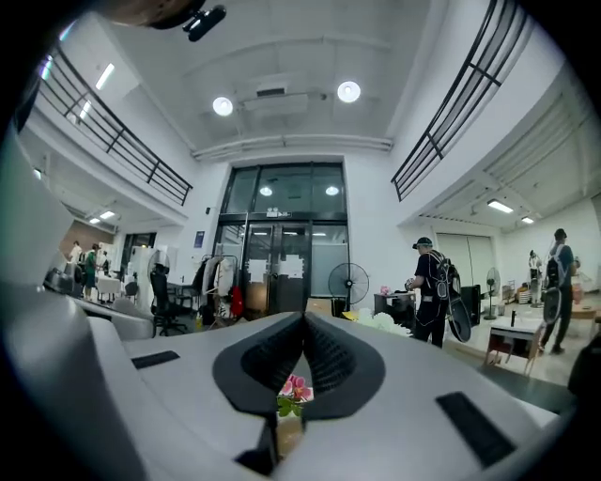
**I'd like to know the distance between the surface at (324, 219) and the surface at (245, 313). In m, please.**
3.144 metres

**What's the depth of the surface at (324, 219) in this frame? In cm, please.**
365.3 centimetres

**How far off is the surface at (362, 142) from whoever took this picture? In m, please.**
3.594 metres

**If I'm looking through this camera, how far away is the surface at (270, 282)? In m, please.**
3.378 metres

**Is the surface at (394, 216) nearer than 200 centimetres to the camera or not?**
No

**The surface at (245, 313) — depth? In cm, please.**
322.8 centimetres

